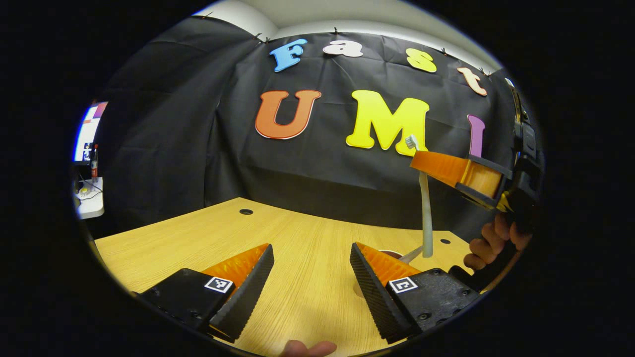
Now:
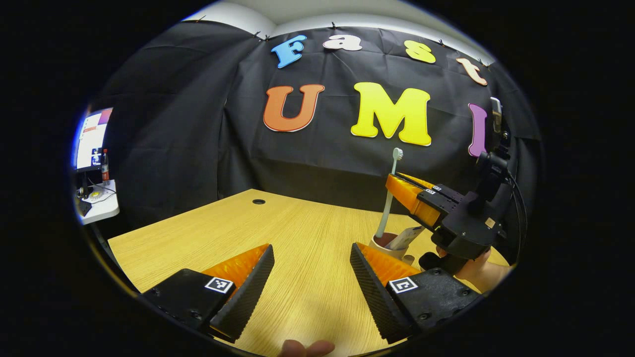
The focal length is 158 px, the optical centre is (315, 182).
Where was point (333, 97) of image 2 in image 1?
[329, 105]
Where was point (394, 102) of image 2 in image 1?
[392, 112]
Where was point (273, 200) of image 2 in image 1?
[262, 209]
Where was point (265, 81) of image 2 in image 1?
[260, 84]
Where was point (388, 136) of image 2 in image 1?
[384, 147]
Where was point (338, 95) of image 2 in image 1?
[334, 103]
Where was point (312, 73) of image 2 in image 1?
[310, 78]
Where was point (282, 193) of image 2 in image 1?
[270, 203]
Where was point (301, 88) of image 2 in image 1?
[297, 94]
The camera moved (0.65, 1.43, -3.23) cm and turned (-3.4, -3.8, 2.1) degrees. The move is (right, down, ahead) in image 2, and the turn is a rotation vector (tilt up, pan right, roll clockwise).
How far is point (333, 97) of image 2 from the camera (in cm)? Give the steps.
Match in image 1: (329, 105)
Lens distortion: too large to triangulate
Estimated depth: about 61.0 cm
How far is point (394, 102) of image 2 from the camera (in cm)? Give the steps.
Match in image 1: (392, 112)
Lens distortion: too large to triangulate
Estimated depth: about 54.2 cm
